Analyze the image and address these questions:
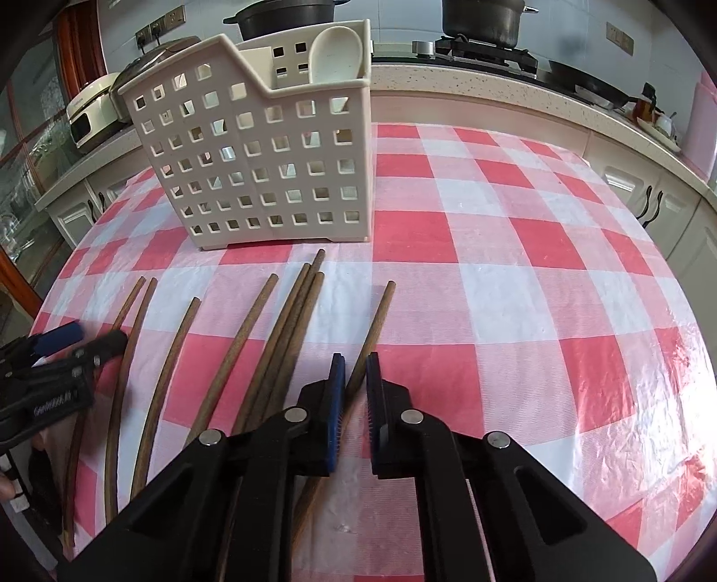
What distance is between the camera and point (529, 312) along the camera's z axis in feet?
0.471

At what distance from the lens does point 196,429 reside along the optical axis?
11.1cm

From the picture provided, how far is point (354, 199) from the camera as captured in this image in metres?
0.157

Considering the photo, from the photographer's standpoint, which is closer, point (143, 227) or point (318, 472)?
point (318, 472)

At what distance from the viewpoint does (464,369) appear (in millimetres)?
127

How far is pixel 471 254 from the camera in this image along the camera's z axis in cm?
17.4

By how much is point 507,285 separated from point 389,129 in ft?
0.949

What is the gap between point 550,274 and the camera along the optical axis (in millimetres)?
160

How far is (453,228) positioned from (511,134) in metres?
0.309

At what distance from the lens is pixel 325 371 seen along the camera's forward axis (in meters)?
0.132

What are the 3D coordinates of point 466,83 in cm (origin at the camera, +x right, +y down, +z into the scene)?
(14.8, -29.4, 27.9)

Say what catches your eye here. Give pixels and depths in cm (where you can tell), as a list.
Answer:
- caddy [256,166]: 13.8 cm
- spoon [334,54]

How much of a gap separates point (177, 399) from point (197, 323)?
2.00 inches

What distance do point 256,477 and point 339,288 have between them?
12.1cm

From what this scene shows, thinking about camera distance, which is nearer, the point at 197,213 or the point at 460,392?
the point at 460,392

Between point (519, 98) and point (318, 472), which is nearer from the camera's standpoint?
point (318, 472)

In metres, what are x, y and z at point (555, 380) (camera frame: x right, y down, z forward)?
(0.104, 0.045, 0.116)

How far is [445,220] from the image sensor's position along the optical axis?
0.198 meters
